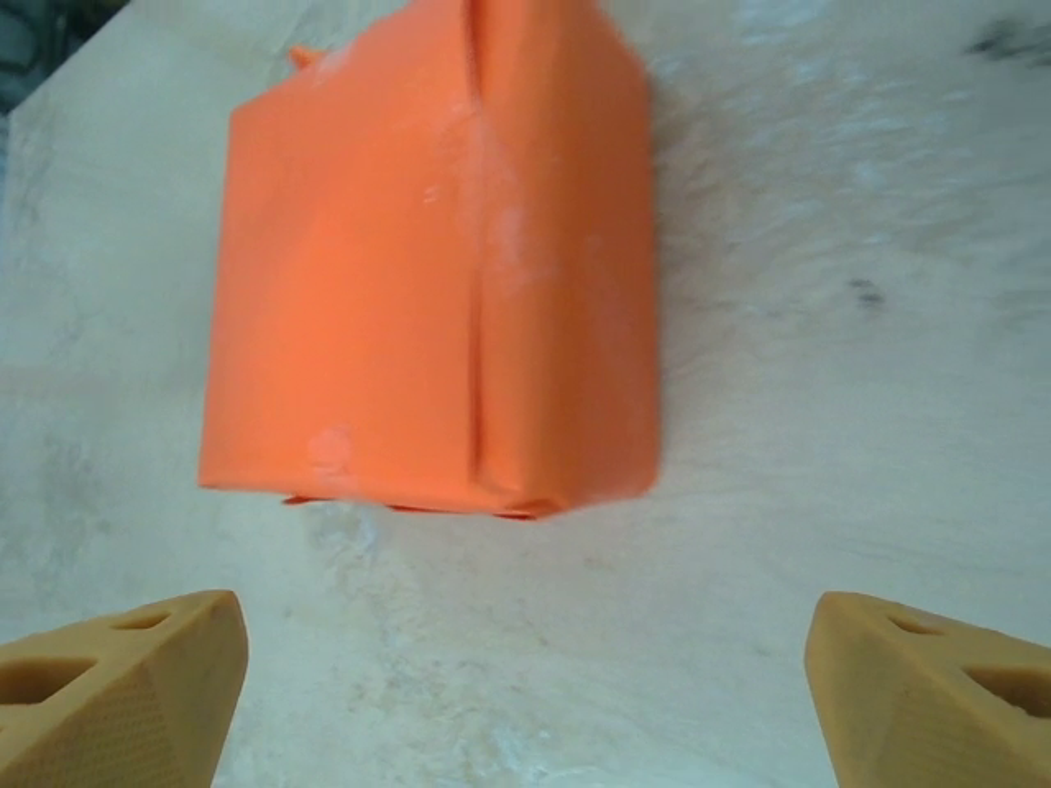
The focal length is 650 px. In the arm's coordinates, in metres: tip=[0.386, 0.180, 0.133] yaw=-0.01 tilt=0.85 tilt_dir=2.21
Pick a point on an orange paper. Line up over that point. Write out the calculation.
Orange paper: pixel (436, 327)
Spot straight below the gripper: (758, 561)
Offset right in the picture: about -0.056 m
Offset up in the picture: about 0.061 m
Picture right, in the arm's axes = (cos(yaw), sin(yaw)) = (cos(-0.01), sin(-0.01)) = (1.000, -0.010)
Picture up, in the arm's axes = (-sin(yaw), cos(yaw)) = (0.010, 1.000)
Move = offset right * picture right + offset up * picture up = -0.056 * (1.000, -0.010) + 0.061 * (0.010, 1.000) = (-0.055, 0.062) m
Goal = tip + move = (0.386, 0.180) + (-0.055, 0.062) = (0.331, 0.242) m
Distance to move = sqrt((-0.055)^2 + 0.062^2) = 0.083 m
Lined up before the move (within 0.02 m)? 0.083 >= 0.02, so no
